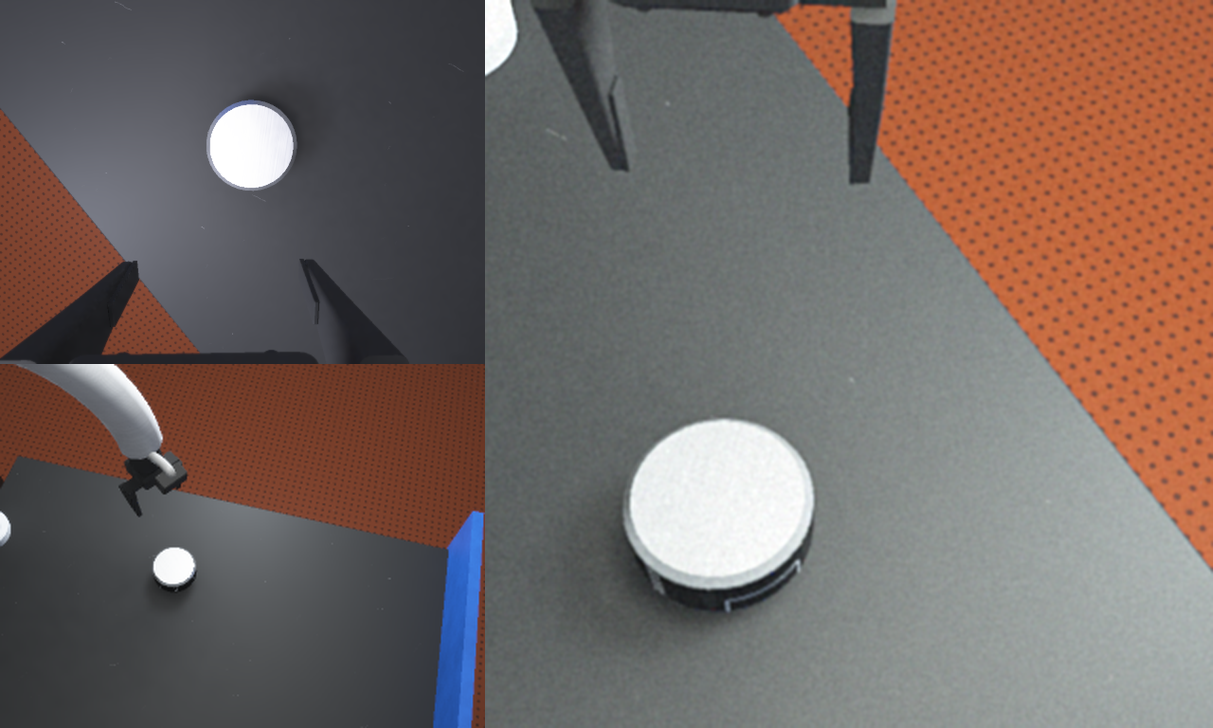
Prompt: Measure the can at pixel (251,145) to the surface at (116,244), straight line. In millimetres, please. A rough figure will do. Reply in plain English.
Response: The straight-line distance between the can at pixel (251,145) and the surface at (116,244) is 189 millimetres.

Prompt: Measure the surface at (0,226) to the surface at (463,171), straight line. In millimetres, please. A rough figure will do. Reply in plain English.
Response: The straight-line distance between the surface at (0,226) and the surface at (463,171) is 1429 millimetres.

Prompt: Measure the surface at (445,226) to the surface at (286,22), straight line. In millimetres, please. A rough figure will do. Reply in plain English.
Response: The straight-line distance between the surface at (445,226) and the surface at (286,22) is 268 millimetres.

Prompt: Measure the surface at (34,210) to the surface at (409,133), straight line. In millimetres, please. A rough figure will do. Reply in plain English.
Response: The straight-line distance between the surface at (34,210) and the surface at (409,133) is 1279 millimetres.

